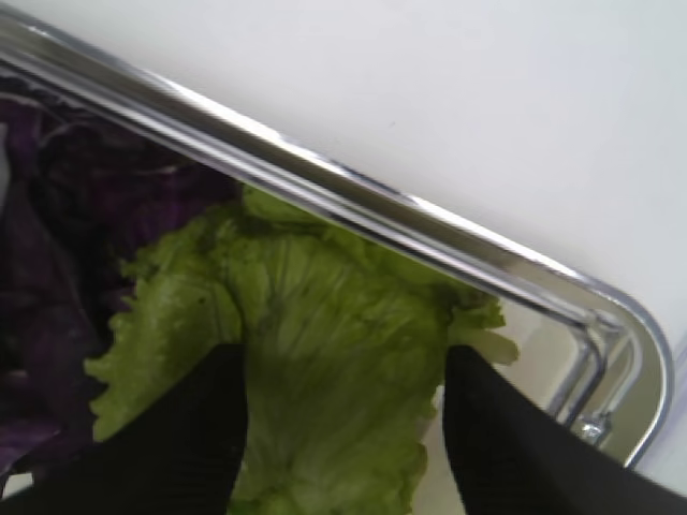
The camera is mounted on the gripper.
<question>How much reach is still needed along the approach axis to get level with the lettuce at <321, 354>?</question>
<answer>12 mm</answer>
